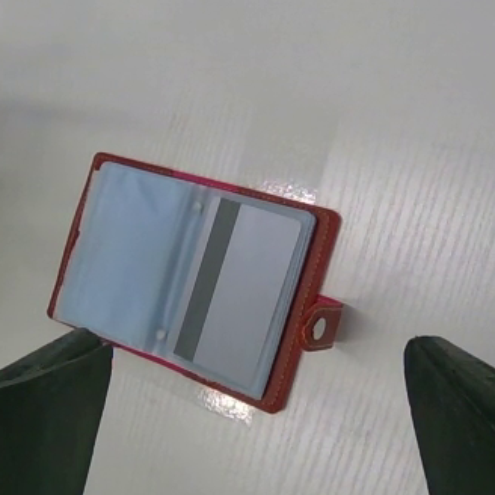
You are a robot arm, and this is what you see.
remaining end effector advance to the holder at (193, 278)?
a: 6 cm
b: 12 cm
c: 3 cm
b
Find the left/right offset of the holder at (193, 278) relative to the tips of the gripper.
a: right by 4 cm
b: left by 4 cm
b
